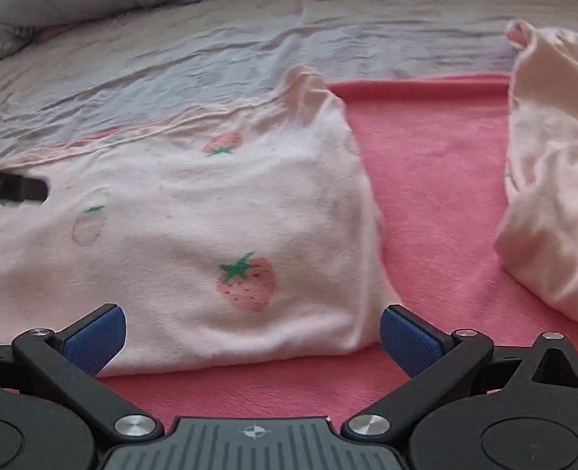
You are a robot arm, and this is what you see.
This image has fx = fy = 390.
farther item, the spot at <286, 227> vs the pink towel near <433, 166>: the pink towel near <433, 166>
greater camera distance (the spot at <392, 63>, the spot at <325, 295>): the spot at <392, 63>
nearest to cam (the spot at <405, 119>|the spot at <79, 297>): the spot at <79, 297>
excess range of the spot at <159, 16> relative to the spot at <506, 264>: 46.1 cm
